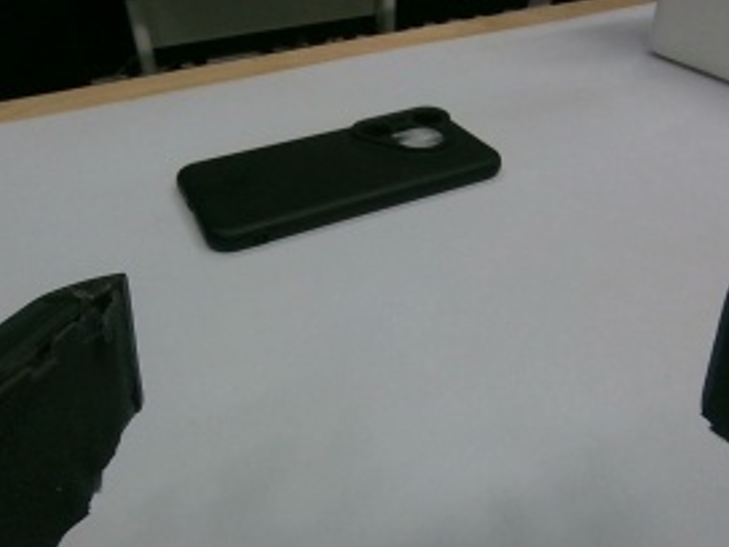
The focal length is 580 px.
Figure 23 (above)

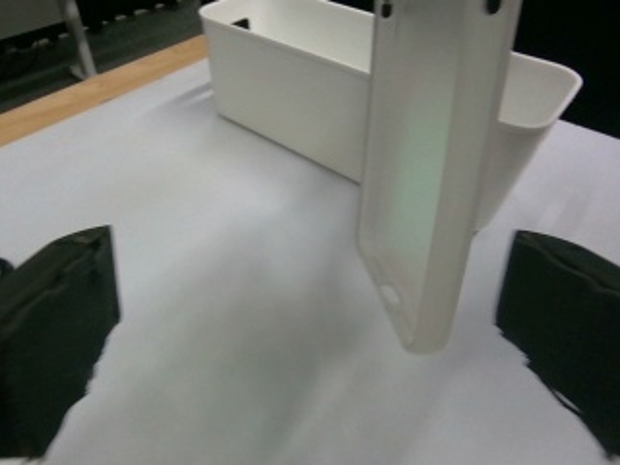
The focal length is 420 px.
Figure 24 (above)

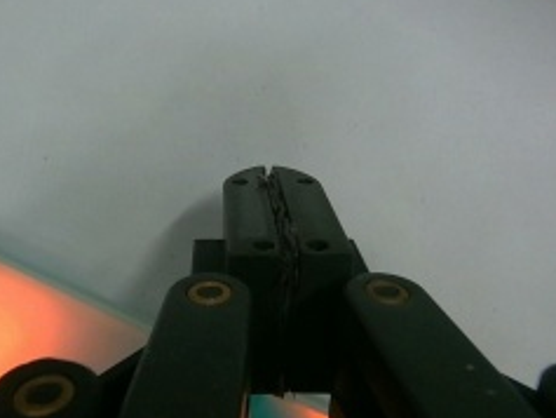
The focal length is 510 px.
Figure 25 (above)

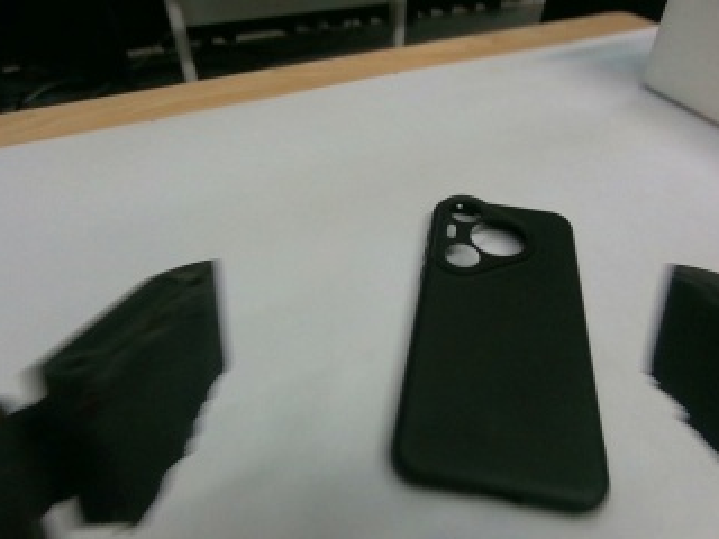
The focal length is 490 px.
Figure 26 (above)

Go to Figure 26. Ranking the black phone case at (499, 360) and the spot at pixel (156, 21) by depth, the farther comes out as the spot at pixel (156, 21).
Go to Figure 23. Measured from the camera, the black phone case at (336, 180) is 11.8 inches away.
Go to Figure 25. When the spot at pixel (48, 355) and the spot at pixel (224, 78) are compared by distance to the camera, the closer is the spot at pixel (48, 355).
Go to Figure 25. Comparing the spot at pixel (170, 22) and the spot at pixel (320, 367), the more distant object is the spot at pixel (170, 22).
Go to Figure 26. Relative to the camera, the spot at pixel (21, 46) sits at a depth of 62.7 inches.
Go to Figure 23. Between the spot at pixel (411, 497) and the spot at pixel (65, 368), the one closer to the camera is the spot at pixel (65, 368).
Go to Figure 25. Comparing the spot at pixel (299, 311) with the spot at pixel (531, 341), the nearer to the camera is the spot at pixel (299, 311).
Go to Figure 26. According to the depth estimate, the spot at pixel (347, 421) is 7.6 inches from the camera.
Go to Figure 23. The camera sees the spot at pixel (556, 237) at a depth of 10.8 inches.
